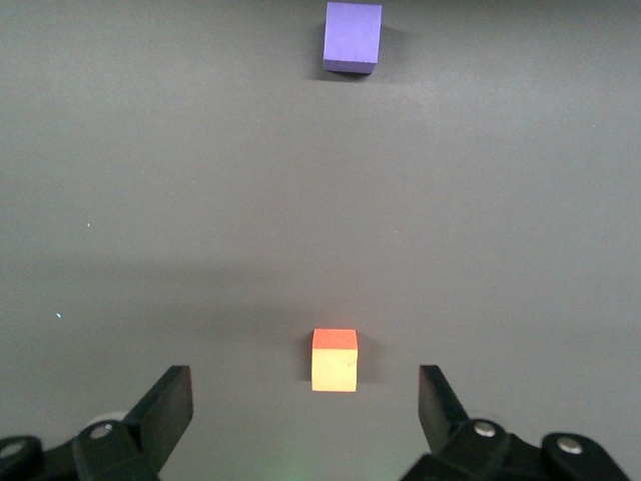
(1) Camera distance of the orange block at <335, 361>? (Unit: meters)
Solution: About 0.514 m.
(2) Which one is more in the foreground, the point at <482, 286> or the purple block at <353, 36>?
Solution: Pretty sure it's the purple block at <353, 36>.
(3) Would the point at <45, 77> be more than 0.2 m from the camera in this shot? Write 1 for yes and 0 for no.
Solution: 1
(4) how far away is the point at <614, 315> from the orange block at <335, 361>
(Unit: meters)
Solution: About 0.407 m.
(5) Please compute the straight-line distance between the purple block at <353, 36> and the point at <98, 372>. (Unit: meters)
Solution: Roughly 0.593 m in a straight line.
